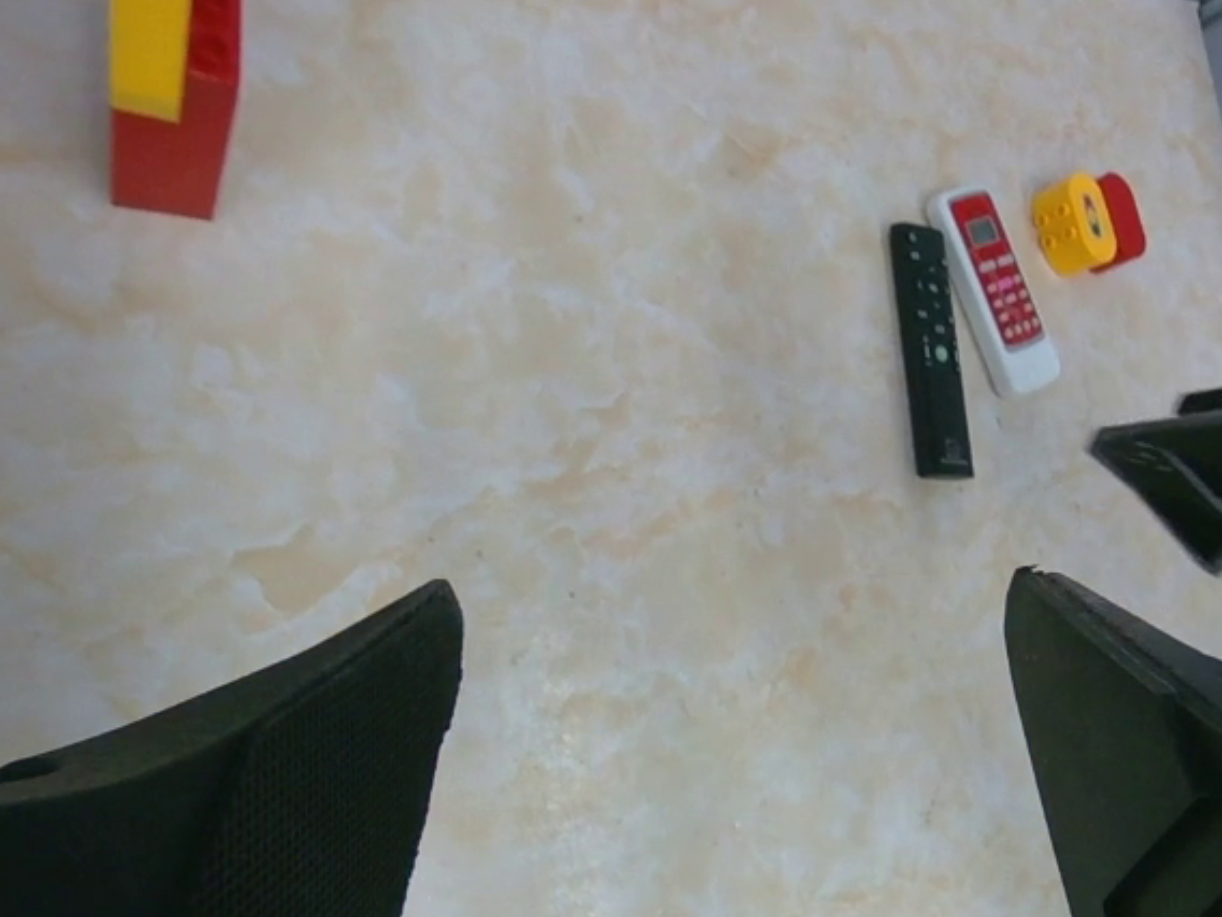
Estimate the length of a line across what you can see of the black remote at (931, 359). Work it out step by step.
Actual size ≈ 15.1 cm
Opposite edges: (915, 224), (945, 476)
Size in the image = √((945 - 915)² + (476 - 224)²) = 254 px
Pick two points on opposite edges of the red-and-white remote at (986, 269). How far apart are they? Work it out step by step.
Actual size ≈ 13.3 cm
Opposite edges: (956, 190), (1033, 391)
Size in the image = √((1033 - 956)² + (391 - 190)²) = 215 px
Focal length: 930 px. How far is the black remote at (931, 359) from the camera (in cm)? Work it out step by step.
Depth = focal length × actual size / size in the image = 930 × 15.1 / 254 = 55.3 cm
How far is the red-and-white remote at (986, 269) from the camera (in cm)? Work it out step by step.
Depth = focal length × actual size / size in the image = 930 × 13.3 / 215 = 57.5 cm
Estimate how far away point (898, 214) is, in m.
0.563
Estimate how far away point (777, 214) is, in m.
0.508
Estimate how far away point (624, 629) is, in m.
0.409
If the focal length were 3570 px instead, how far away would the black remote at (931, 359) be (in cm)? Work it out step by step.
Depth = focal length × actual size / size in the image = 3570 × 15.1 / 254 = 212.2 cm
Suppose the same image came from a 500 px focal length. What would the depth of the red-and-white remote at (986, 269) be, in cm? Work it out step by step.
Depth = focal length × actual size / size in the image = 500 × 13.3 / 215 = 30.9 cm
